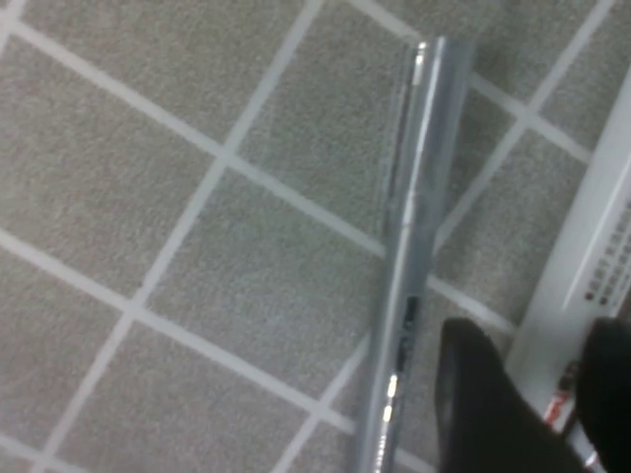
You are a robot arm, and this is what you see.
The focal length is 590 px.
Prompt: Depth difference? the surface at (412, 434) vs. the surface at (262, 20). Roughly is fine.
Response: Looks like 1 inch.

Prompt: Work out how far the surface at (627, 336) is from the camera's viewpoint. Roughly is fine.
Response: 4 inches from the camera.

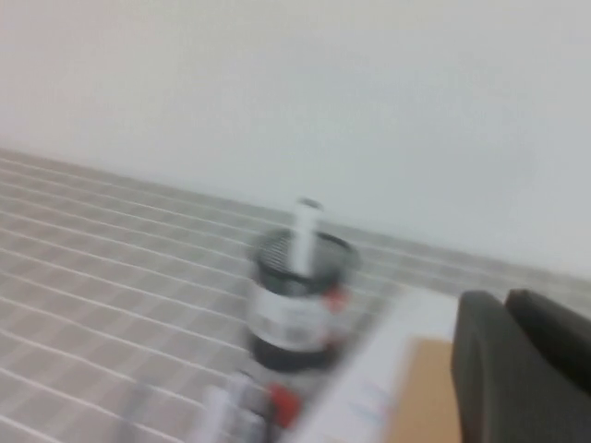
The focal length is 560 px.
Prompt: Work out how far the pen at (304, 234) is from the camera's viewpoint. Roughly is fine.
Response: 18 inches from the camera.

